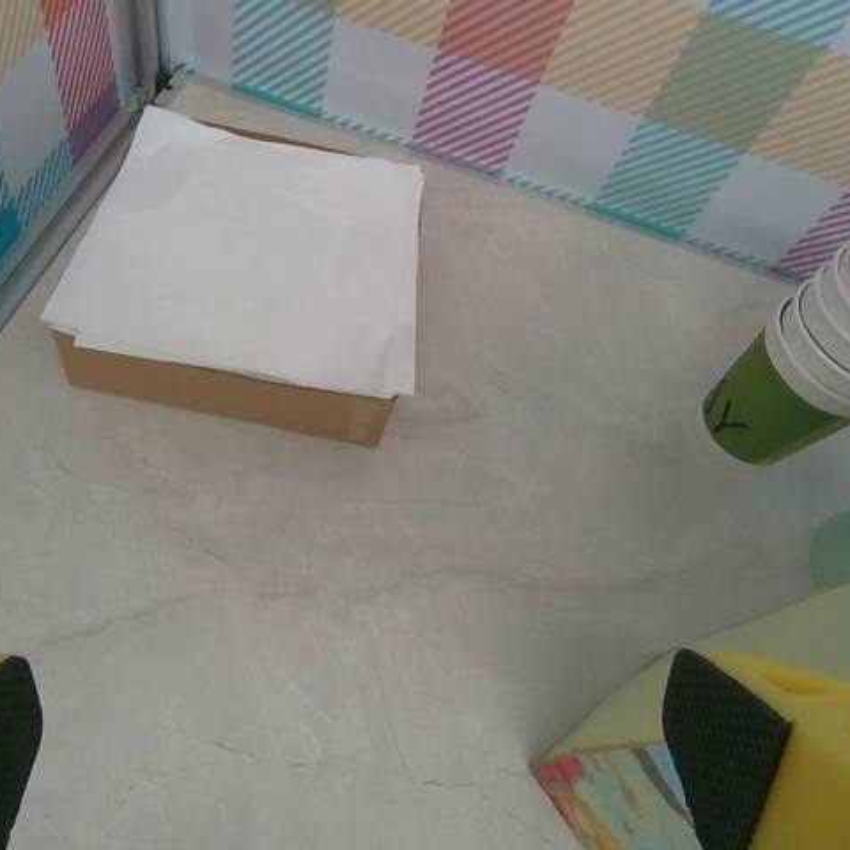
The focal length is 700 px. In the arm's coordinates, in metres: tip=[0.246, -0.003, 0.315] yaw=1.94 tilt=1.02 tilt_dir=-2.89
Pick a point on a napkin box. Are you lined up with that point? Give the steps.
Napkin box: pixel (252, 248)
Where the gripper would land if it went straight down: (241, 813)
Gap right in the picture ≈ -0.019 m
Gap up in the picture ≈ 0.315 m
Picture right, in the arm's axes = (cos(yaw), sin(yaw)) = (cos(1.94), sin(1.94)) = (-0.361, 0.933)
Picture up, in the arm's axes = (-sin(yaw), cos(yaw)) = (-0.933, -0.361)
Move = gap right × picture right + gap up × picture up = -0.019 × (-0.361, 0.933) + 0.315 × (-0.933, -0.361) = (-0.287, -0.131) m
Target = tip + move = (0.246, -0.003) + (-0.287, -0.131) = (-0.041, -0.134) m
Distance to move = √((-0.287)² + (-0.131)²) = 0.315 m
Lined up (within 0.02 m)? 0.315 ≥ 0.02, so no
